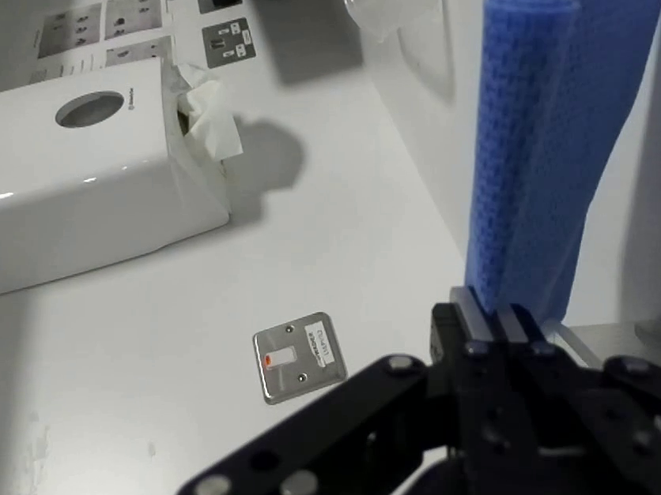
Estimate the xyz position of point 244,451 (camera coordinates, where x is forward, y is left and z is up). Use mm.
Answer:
(96, 14, -34)

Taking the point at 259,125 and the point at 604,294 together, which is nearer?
the point at 604,294

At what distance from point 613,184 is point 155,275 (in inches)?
22.18

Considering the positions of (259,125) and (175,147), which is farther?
(259,125)

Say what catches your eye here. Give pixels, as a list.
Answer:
- blue paper (534, 148)

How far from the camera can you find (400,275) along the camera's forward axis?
2.053 feet

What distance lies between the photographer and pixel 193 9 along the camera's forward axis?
1.100m

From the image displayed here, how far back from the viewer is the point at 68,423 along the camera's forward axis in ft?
2.013

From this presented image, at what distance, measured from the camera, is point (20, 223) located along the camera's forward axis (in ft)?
2.228

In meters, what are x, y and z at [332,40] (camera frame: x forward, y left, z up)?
(0.931, -0.005, 0.330)

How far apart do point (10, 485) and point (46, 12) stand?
3.215 ft

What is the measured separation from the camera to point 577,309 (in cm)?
37.0

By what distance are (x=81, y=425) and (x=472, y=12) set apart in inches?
21.08

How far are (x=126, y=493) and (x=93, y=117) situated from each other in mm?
432

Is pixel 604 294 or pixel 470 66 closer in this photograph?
pixel 604 294

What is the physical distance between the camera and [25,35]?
1.174 meters

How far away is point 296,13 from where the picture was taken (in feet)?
3.304

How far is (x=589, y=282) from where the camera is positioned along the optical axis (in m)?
0.340
